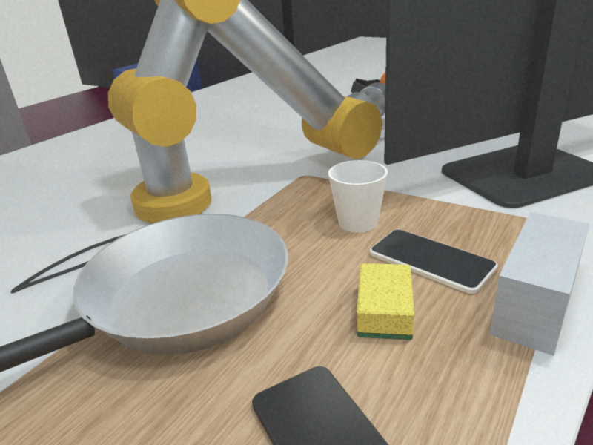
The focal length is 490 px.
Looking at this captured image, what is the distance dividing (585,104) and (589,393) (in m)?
0.53

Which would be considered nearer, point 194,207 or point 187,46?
point 187,46

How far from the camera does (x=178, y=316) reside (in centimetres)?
54.1

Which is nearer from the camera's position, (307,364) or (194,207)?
(307,364)

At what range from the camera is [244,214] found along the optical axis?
0.75 metres

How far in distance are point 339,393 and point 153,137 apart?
43.3 centimetres

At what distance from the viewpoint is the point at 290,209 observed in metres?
0.75

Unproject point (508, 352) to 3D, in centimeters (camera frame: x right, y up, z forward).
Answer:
(20.3, -12.4, 46.5)

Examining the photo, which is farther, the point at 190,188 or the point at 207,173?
the point at 207,173

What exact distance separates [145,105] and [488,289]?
1.603 ft

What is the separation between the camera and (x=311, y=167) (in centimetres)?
88.5

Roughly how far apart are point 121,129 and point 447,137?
79.6 centimetres

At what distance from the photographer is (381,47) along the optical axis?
1.81 meters

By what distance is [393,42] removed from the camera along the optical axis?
0.60m

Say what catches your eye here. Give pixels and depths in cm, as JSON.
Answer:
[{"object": "pan", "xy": [170, 288], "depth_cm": 58.8}, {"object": "phone", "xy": [436, 260], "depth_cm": 59.0}, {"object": "block", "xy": [538, 282], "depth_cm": 43.8}, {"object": "sponge", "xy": [385, 302], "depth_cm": 48.9}]

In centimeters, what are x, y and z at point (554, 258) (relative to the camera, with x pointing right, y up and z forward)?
(24.8, -3.5, 46.8)

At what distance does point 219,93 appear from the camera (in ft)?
4.56

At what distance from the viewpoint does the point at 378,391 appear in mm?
436
